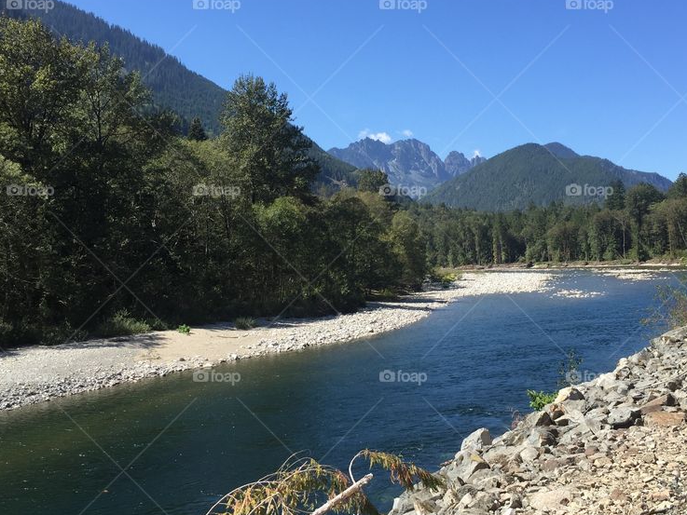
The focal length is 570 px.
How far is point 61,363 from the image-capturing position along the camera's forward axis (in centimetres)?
2409

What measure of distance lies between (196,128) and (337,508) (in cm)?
6645

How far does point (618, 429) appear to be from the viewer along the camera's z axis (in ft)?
32.0

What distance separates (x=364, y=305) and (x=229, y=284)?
1401 cm

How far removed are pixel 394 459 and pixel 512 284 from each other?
7161 centimetres

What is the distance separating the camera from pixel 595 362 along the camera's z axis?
22.3 m

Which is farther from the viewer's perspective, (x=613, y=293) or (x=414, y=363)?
(x=613, y=293)

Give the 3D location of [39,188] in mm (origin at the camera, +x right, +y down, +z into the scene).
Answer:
(-14516, -3327, 28229)

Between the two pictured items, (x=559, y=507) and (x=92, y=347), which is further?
(x=92, y=347)

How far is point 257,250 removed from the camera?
135ft

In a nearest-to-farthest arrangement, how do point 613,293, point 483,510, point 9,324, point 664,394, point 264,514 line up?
point 264,514 → point 483,510 → point 664,394 → point 9,324 → point 613,293

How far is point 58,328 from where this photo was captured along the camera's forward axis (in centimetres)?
2836

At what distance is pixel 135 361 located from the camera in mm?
25820

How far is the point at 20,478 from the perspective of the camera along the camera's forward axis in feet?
44.9

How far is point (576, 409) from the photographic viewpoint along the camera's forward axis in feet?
40.1

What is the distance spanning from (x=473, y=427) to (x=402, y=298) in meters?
44.8

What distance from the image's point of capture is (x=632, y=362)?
17440 millimetres

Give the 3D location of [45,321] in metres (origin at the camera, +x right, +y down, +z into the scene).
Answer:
(-14.80, 3.19, 29.43)

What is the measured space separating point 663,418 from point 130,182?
32.7 meters

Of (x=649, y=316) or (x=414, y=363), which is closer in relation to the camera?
(x=414, y=363)

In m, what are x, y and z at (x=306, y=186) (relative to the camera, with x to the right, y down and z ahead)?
(-3.17, -6.16, 49.27)

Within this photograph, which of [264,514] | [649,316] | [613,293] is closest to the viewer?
[264,514]

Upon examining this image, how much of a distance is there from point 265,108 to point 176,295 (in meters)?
17.4
